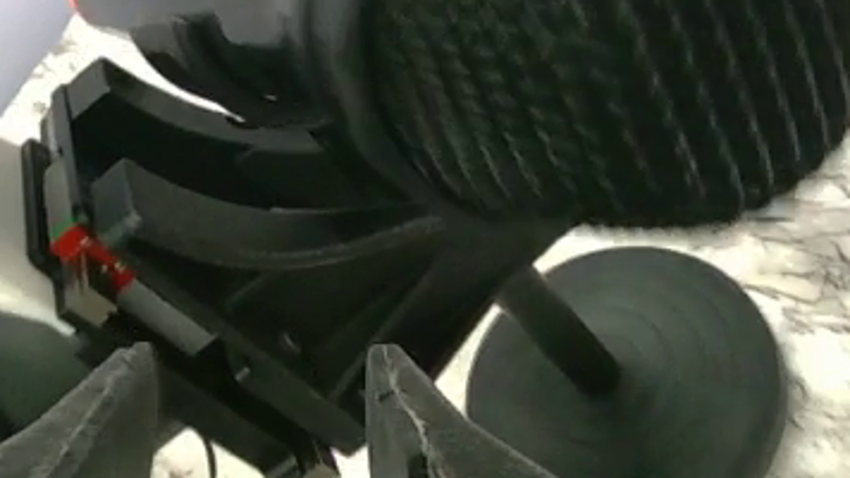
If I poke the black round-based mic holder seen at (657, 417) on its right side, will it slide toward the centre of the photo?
yes
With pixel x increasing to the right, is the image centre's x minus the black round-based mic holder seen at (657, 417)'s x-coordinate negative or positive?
negative
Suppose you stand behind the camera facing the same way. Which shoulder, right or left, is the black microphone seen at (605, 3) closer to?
right
